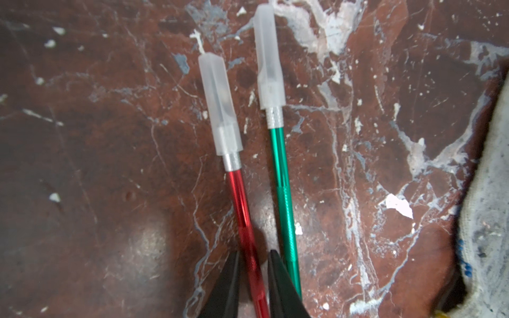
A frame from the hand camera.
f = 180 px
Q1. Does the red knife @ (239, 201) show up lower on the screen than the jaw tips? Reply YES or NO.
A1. NO

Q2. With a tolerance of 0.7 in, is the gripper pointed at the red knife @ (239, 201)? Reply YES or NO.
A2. NO

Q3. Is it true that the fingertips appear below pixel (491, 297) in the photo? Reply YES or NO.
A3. NO

